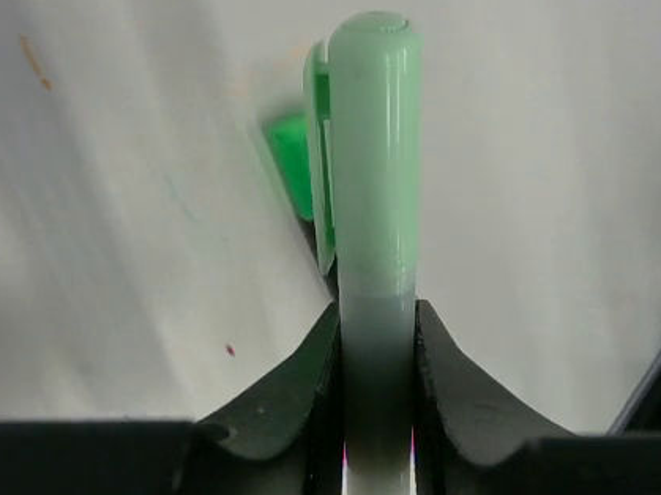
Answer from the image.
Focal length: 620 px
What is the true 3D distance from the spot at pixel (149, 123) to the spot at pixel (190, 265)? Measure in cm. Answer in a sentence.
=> A string stretched from the spot at pixel (149, 123) to the spot at pixel (190, 265) would measure 4.3 centimeters.
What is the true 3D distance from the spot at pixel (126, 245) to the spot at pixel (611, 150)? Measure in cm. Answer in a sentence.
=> A string stretched from the spot at pixel (126, 245) to the spot at pixel (611, 150) would measure 31.8 centimeters.
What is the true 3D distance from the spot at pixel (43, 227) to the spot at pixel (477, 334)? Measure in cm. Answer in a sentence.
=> A string stretched from the spot at pixel (43, 227) to the spot at pixel (477, 334) would measure 19.8 centimeters.
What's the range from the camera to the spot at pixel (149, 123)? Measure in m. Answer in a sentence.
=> In camera coordinates, the spot at pixel (149, 123) has a depth of 0.178 meters.
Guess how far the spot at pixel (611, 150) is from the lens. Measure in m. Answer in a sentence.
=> The depth of the spot at pixel (611, 150) is 0.380 meters.
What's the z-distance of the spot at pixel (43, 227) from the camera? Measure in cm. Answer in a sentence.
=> The range from the camera to the spot at pixel (43, 227) is 16.2 centimeters.
